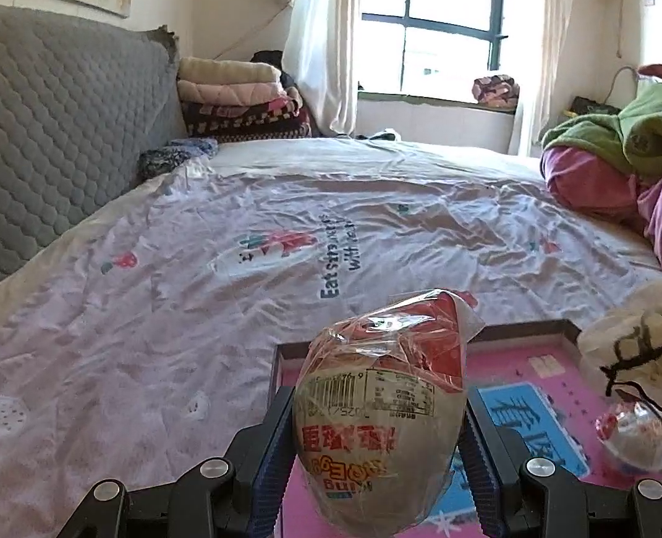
**Question:** Which one is less deep in the scene, the wrapped egg seen at (382, 422) or the spot at pixel (426, 172)?
**Answer:** The wrapped egg seen at (382, 422)

**Question:** Give me the depth of the spot at pixel (352, 417). Give it in m.
**Answer:** About 0.086 metres

**Question:** Quick one: depth of the spot at pixel (506, 395) (m)?
**Answer:** About 0.297 metres

**Question:** So how far away from us is the spot at pixel (630, 36) in this picture (m)?
**Answer:** About 1.994 metres

**Question:** I'd like the distance from the camera to the spot at pixel (398, 165). Give it in m.
**Answer:** About 1.178 metres

